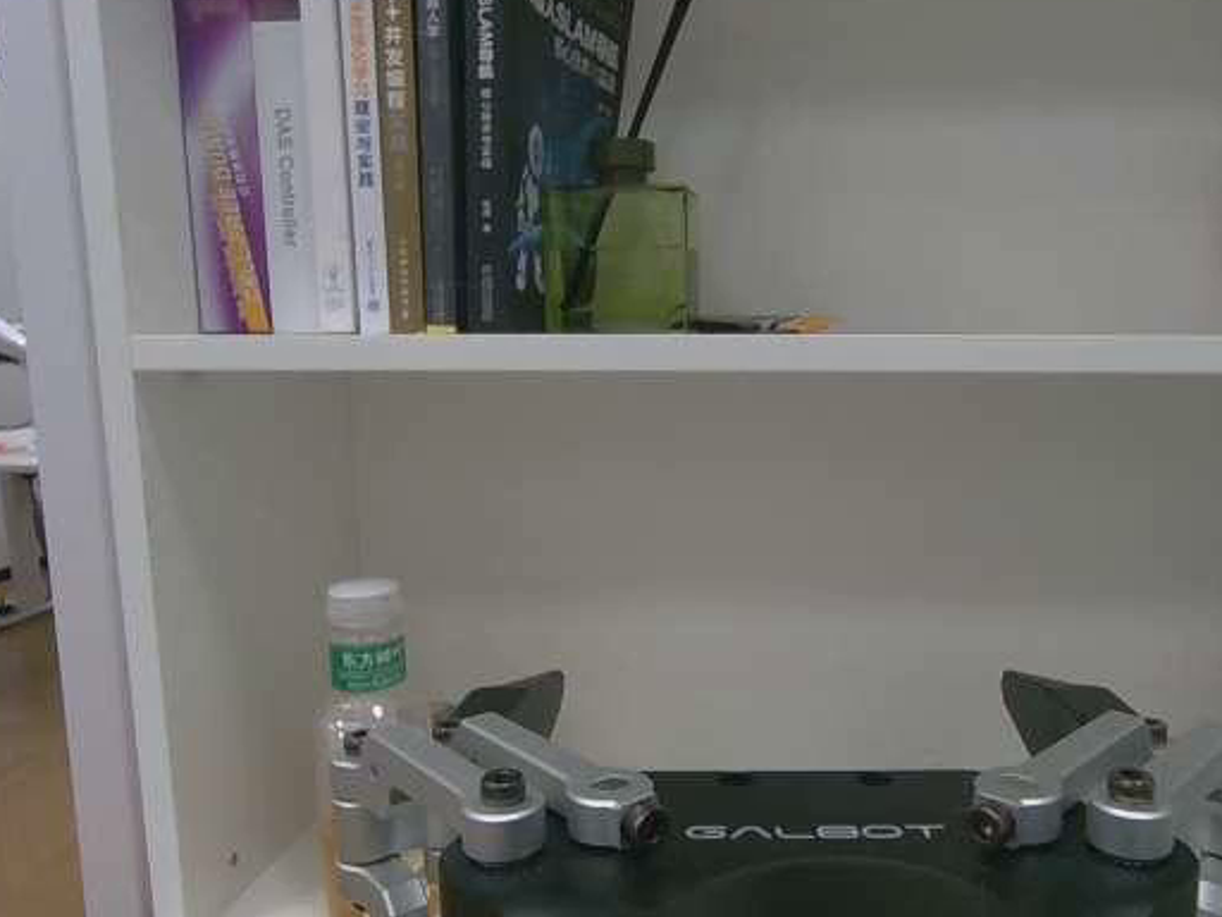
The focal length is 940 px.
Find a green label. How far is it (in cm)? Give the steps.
Position in the image: (359, 665)
Endpoints: (330, 669), (403, 663)
Apparent size = √((403 - 330)² + (669 - 663)²) = 73 px
Actual size ≈ 4.0 cm
Depth = focal length · actual size / apparent size = 940 · 4.0 / 73 = 51.5 cm
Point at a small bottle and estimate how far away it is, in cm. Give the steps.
Position in the image: (619, 239)
Endpoints: (542, 235), (695, 235)
Apparent size = 695 - 542 = 153 px
Actual size ≈ 9.4 cm
Depth = focal length · actual size / apparent size = 940 · 9.4 / 153 = 57.8 cm
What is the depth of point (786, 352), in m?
0.461
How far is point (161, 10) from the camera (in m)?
0.506
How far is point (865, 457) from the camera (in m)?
0.716
